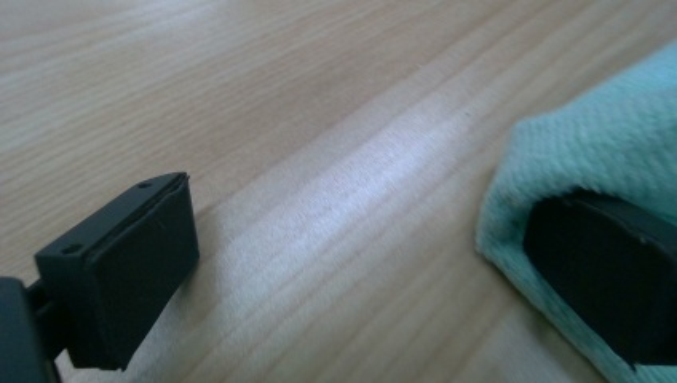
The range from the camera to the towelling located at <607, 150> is 7.2 cm.
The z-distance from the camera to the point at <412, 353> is 9.0 cm.
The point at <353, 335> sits 9.1 cm from the camera.
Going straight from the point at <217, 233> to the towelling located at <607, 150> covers 9.7 cm.
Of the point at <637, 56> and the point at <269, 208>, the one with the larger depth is the point at <637, 56>.
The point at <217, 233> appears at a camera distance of 9.9 cm.
